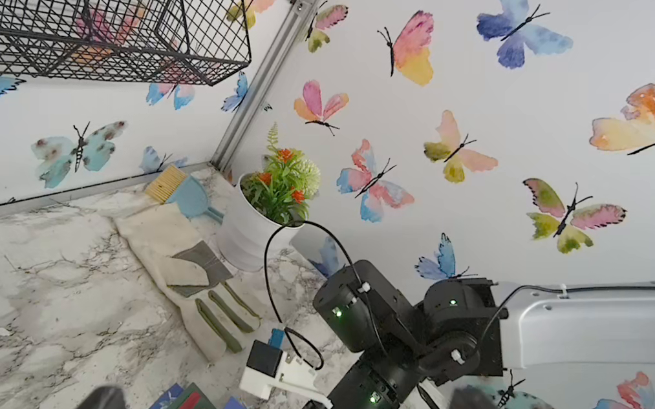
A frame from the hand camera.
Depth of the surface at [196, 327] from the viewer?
About 58.4 cm from the camera.

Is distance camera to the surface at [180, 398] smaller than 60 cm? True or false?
True.

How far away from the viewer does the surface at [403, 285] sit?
It's 88.5 cm away.

